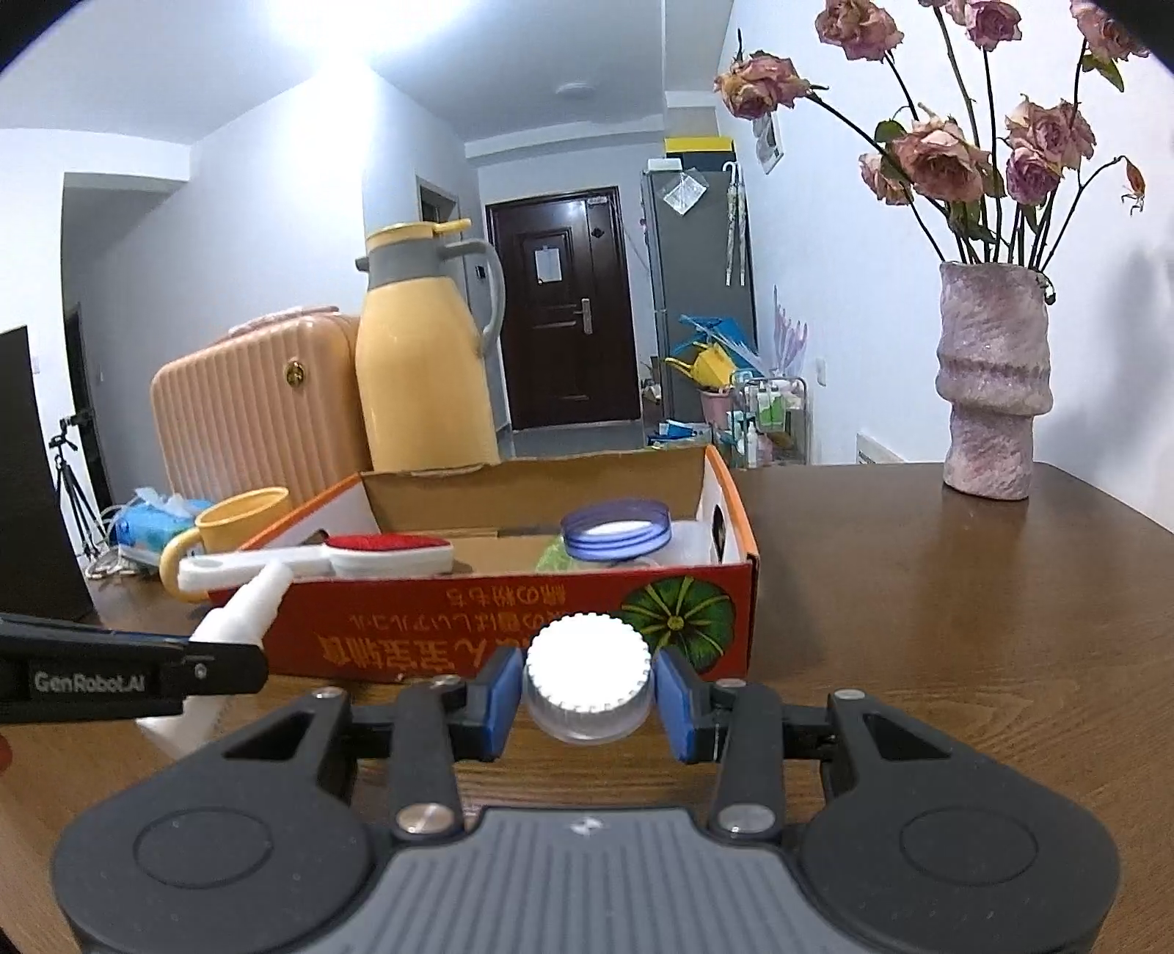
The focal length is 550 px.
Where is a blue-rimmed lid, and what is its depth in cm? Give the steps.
Position in the image: (609, 531)
Edges: (563, 538), (671, 522)
Span in the image = sqrt((671 - 563)**2 + (538 - 522)**2) = 109 px
True span ~ 6.4 cm
Depth = focal length * true span / span in the image = 550 * 6.4 / 109 = 32.3 cm
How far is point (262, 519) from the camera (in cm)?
40.4
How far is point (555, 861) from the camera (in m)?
0.050
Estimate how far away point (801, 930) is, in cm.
3.8
